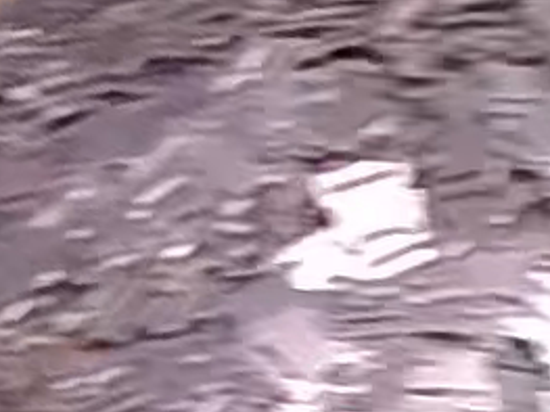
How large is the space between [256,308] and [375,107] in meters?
0.143

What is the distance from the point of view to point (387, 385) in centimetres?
68.8

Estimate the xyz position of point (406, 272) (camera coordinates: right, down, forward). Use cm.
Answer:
(7.0, 3.6, 72.7)

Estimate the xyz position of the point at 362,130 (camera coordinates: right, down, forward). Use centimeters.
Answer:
(4.9, -4.2, 77.2)

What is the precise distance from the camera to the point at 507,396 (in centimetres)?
69.0

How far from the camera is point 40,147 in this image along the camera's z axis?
0.849 meters

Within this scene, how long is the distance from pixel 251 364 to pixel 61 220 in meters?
0.163

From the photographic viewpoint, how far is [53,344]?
0.749m

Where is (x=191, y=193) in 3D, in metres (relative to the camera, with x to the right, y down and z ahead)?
(-0.047, -0.007, 0.771)

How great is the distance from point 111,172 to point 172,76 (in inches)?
3.32

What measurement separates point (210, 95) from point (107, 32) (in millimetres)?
109

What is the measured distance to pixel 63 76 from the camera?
34.30 inches

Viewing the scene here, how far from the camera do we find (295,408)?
680mm

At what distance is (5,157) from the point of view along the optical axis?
2.817 feet

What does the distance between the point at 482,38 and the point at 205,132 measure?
6.56 inches

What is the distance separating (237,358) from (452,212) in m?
0.142

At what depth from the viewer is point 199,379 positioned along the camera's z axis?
2.313 feet

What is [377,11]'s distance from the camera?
81.4 centimetres
